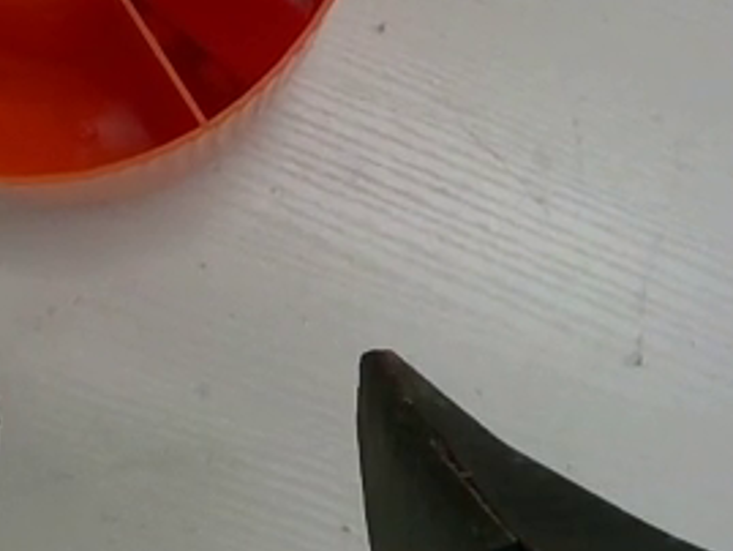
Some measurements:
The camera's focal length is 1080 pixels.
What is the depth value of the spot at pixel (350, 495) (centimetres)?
Roughly 31.8 cm
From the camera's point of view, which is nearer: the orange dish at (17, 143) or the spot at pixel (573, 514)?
The spot at pixel (573, 514)
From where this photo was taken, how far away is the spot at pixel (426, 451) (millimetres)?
Roughly 107 mm
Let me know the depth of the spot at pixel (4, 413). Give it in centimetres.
Roughly 30.3 cm
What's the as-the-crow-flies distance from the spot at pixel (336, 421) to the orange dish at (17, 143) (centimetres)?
Roughly 12.1 cm
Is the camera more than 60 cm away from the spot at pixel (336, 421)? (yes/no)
No
